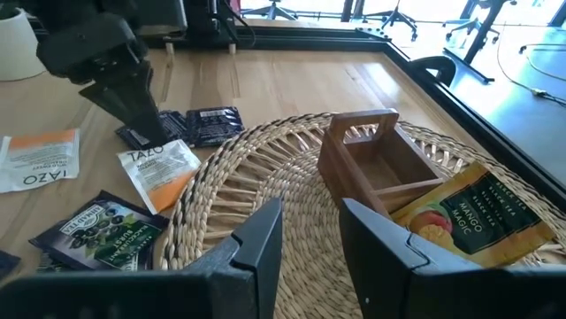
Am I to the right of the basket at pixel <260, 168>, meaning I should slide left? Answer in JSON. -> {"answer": true}
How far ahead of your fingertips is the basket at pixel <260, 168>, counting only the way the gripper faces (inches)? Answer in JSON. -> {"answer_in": 7.2}
